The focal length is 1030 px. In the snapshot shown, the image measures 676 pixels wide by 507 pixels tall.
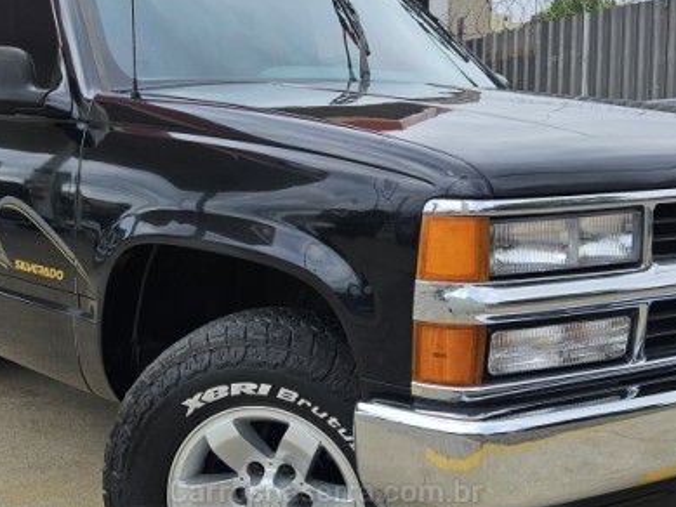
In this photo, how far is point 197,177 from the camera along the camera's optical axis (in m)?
2.43

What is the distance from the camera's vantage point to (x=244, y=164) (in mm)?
2325

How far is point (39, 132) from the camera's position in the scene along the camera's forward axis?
9.86 feet

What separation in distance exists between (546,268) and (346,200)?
422mm

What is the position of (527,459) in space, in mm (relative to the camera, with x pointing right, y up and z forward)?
(350, -381, 1903)

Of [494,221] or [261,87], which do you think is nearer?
[494,221]

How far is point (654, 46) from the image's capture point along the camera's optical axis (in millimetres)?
11725

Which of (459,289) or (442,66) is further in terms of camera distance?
(442,66)

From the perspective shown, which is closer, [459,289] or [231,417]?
[459,289]

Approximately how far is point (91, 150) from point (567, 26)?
11.3 m

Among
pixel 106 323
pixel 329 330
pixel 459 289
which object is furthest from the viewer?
pixel 106 323

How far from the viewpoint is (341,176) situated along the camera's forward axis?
212 centimetres

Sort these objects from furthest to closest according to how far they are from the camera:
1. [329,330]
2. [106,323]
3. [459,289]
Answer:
[106,323] > [329,330] > [459,289]

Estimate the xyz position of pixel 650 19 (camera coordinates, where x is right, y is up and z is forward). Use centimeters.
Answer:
(354, 265, 1174)

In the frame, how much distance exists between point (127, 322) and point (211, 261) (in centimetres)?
32

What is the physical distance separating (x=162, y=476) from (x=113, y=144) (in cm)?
88

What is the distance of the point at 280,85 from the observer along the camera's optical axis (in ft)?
9.63

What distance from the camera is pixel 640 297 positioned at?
6.82 ft

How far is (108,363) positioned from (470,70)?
5.65 ft

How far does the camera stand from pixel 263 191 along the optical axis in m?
2.27

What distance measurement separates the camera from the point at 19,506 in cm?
340

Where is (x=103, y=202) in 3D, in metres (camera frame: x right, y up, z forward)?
(-0.62, 0.13, 2.70)

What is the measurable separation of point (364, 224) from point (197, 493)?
31.3 inches
